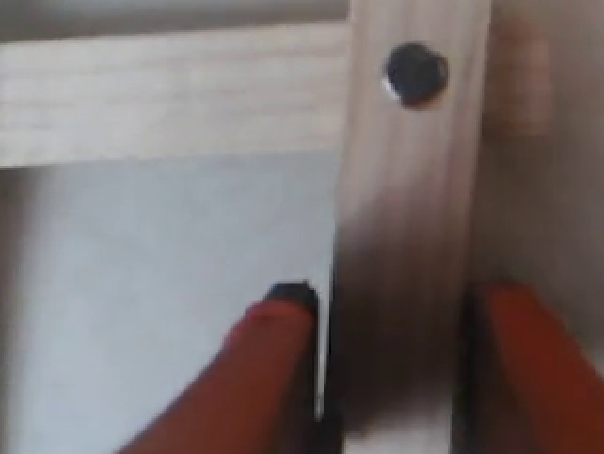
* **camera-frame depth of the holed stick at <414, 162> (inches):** 4.3
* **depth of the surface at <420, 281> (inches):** 4.4
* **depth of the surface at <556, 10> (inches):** 4.8
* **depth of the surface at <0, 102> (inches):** 5.2
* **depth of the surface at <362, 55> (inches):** 4.3
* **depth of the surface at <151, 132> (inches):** 5.1
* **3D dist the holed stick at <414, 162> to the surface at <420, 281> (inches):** 0.6
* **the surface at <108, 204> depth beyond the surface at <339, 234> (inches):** 1.2
